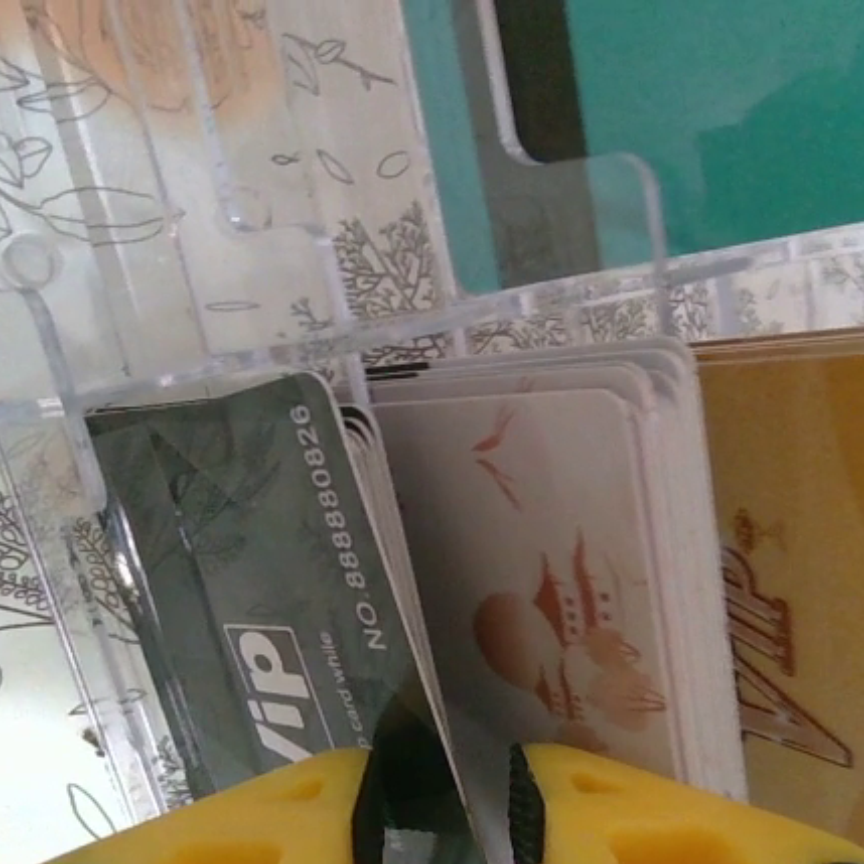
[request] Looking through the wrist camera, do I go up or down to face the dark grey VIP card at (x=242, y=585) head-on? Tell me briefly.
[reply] Up, in its own frame.
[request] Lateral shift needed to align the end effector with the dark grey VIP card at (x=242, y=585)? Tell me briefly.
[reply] Should be 1.0 inches to the left.
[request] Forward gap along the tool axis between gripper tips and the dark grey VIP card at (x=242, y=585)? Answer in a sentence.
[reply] The dark grey VIP card at (x=242, y=585) is 0.5 inches ahead.
